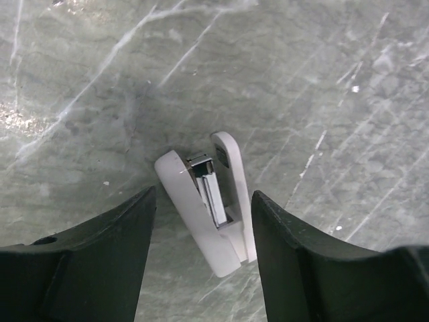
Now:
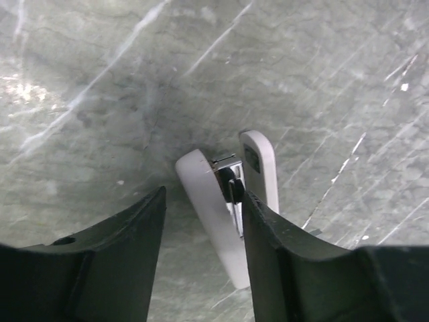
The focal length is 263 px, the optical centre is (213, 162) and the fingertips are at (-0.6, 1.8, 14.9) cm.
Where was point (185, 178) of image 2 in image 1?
[163, 176]
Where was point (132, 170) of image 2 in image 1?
[116, 171]
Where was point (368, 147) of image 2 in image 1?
[330, 143]
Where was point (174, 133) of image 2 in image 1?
[152, 137]
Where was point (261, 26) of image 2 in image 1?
[221, 43]
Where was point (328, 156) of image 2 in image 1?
[294, 153]
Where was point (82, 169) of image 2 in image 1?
[71, 172]
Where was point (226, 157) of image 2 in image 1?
[198, 156]
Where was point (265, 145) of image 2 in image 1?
[231, 143]
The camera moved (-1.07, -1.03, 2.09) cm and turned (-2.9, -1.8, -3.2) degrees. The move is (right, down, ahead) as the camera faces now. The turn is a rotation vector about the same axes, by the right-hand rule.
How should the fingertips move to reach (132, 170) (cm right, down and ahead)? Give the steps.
Same point in image 1: (116, 171)
Lens distortion: small
Corrected for the turn = (116, 171) rotated by (2.9, 1.8, 3.2) degrees = (125, 153)
Disparity in y = 153 - 170 = -17 px
Pixels from centre = 153 - 162 = -9 px
Depth = (focal length × move down - pixels from centre × move ahead) / disparity = (263 × (-1.03) - (-9) × 2.09) / (-17) = (-270.89 - (-18.81)) / (-17) = -252.08 / (-17) = 14.8 cm
Right of the camera = (x - centre x) × depth / focal length = (132 - 213) × 14.8 / 263 = -4.6 cm
Down from the camera = (y - centre y) × depth / focal length = (170 - 162) × 14.8 / 263 = 0.5 cm
Offset = (right, down, depth) - fingertips = (-4.6, 0.5, 14.8) - (-0.6, 1.8, 14.9) = (-4.0, -1.3, -0.1) cm
Between the fingers? maybe
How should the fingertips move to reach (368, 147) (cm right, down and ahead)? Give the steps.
Same point in image 1: (330, 143)
Lens distortion: small
Corrected for the turn = (330, 143) rotated by (2.9, 1.8, 3.2) degrees = (342, 136)
Disparity in x = 342 - 368 = -26 px
Pixels from centre = 342 - 213 = 129 px
Depth = (focal length × move right - pixels from centre × move ahead) / disparity = (263 × (-1.07) - 129 × 2.09) / (-26) = (-281.41 - 269.61) / (-26) = -551.02 / (-26) = 21.2 cm
Right of the camera = (x - centre x) × depth / focal length = (368 - 213) × 21.2 / 263 = 12.5 cm
Down from the camera = (y - centre y) × depth / focal length = (147 - 162) × 21.2 / 263 = -1.2 cm
Offset = (right, down, depth) - fingertips = (12.5, -1.2, 21.2) - (-0.6, 1.8, 14.9) = (13.1, -3.0, 6.3) cm
Between the fingers? no
